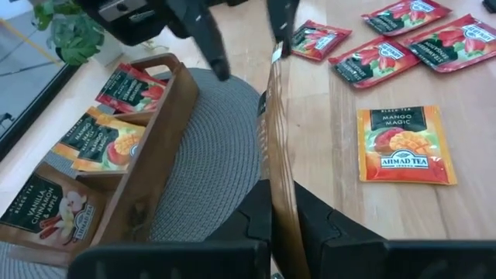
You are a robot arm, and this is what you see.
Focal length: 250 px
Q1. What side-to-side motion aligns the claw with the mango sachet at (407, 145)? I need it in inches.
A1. right 4.6 in

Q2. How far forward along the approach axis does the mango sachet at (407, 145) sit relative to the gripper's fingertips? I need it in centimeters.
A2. 9.4 cm

